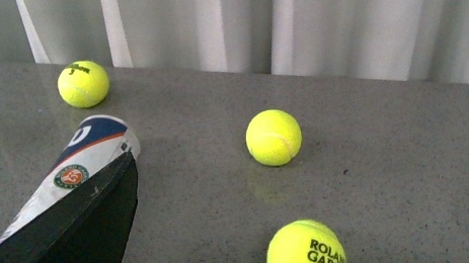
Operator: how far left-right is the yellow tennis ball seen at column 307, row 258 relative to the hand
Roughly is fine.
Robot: Roughly 1in to the right.
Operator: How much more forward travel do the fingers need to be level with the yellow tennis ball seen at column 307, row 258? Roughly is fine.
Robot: Estimated 5in.
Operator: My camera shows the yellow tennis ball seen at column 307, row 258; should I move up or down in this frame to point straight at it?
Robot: Camera frame says down.
